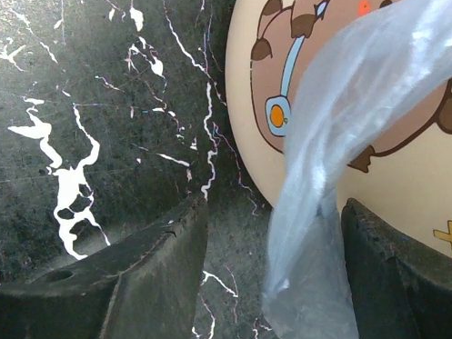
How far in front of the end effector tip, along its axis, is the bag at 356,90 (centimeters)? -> roughly 0.6 centimeters
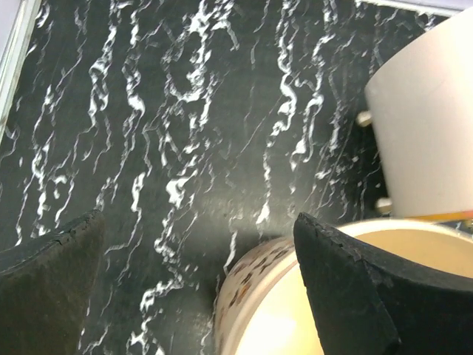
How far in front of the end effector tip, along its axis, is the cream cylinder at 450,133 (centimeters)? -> roughly 12.3 centimeters
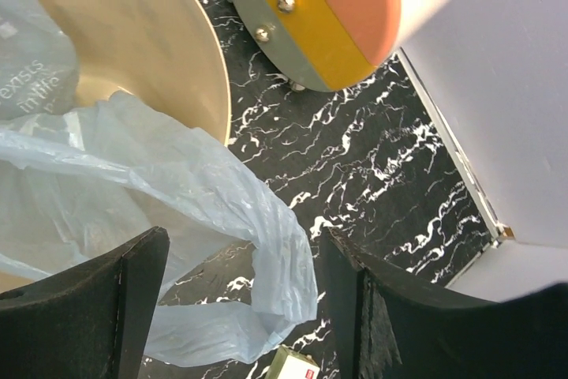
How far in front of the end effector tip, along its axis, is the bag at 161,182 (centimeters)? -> roughly 3.0 centimeters
